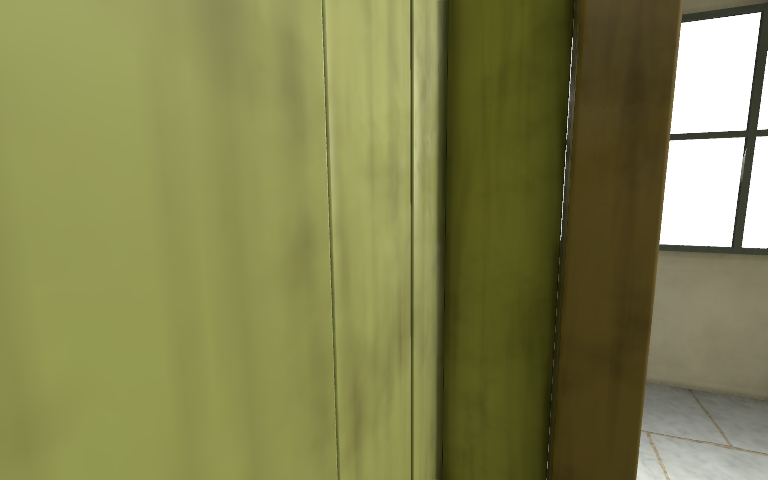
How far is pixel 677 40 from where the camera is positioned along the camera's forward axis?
1.008ft

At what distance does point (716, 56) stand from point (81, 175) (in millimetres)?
3294

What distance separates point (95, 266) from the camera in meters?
0.092

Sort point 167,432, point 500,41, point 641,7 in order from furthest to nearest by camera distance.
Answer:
point 500,41, point 641,7, point 167,432

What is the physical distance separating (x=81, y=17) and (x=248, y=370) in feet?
0.386

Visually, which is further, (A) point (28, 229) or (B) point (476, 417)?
(B) point (476, 417)

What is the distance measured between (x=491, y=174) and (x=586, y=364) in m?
0.217

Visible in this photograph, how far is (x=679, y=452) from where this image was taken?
2.030 metres

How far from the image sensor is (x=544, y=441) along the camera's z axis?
0.446 metres

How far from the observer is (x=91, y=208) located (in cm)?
9.0

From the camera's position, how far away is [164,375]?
4.36 inches

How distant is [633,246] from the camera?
33.9 cm

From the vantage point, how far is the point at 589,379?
36.8 centimetres

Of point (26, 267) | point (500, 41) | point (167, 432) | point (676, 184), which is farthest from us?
point (676, 184)

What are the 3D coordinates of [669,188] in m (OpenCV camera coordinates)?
(1.909, -0.344, 2.517)

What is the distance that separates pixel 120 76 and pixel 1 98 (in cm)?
2.6

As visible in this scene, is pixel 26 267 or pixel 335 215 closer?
pixel 26 267

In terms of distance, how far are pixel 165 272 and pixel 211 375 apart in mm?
41

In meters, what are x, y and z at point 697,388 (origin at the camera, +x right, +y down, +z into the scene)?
(2.187, 1.036, 2.626)

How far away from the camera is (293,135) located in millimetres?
164

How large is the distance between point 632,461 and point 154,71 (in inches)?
18.82

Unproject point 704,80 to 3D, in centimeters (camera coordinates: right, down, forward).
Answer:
(201.9, -100.5, 237.1)

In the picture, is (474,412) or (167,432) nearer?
(167,432)
